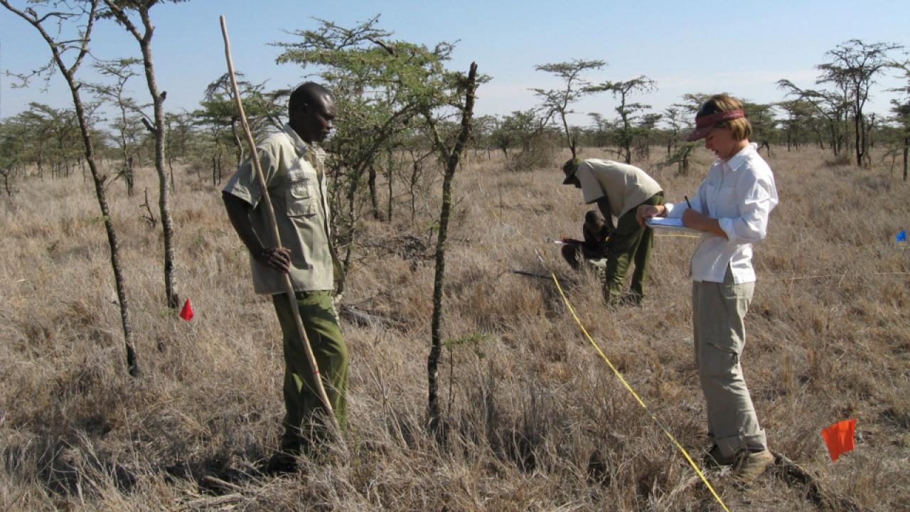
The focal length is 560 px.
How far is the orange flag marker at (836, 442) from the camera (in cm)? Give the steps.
Edges: (821, 435), (856, 421)
Real size parallel to the image plane ~ 15.4 cm
Size in pixels = sqrt((856 - 821)**2 + (435 - 421)**2) = 38 px
Depth = focal length * real size / size in pixels = 560 * 15.4 / 38 = 226.9 cm
